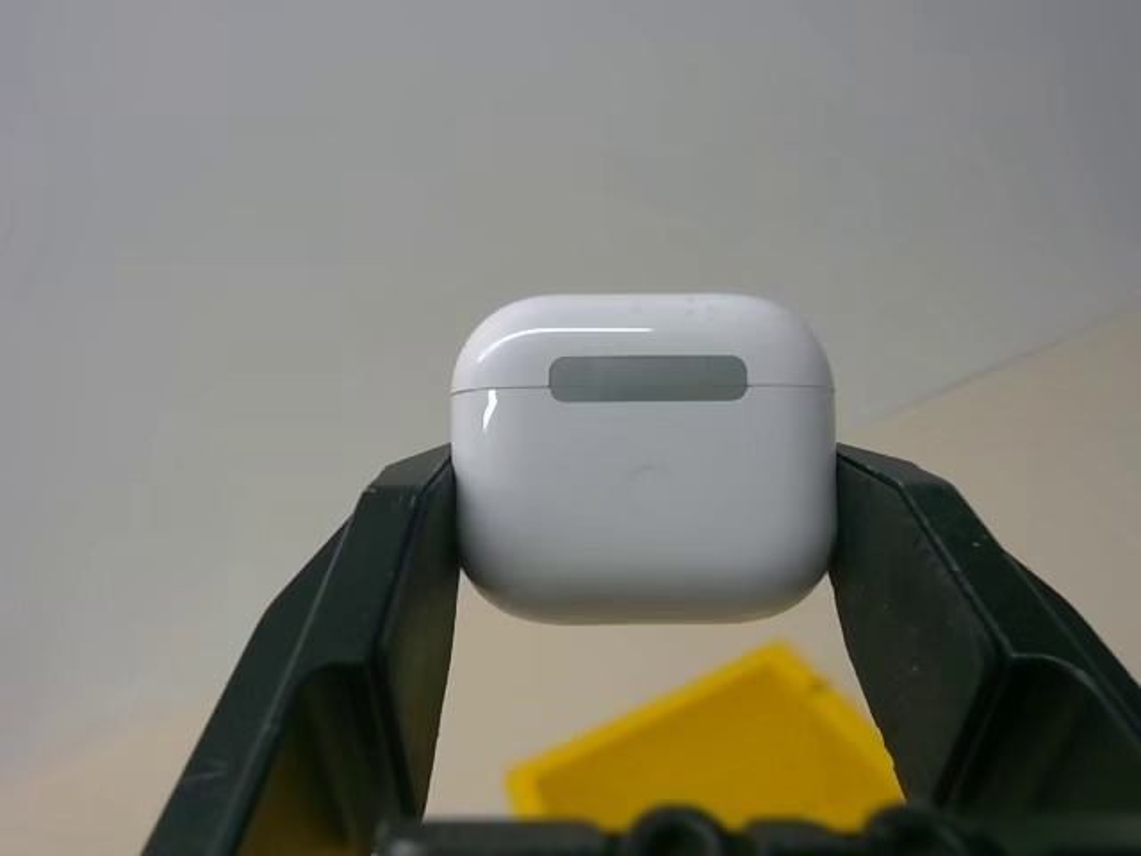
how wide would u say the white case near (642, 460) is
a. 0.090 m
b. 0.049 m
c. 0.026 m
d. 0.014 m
b
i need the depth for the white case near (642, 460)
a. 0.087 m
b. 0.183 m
a
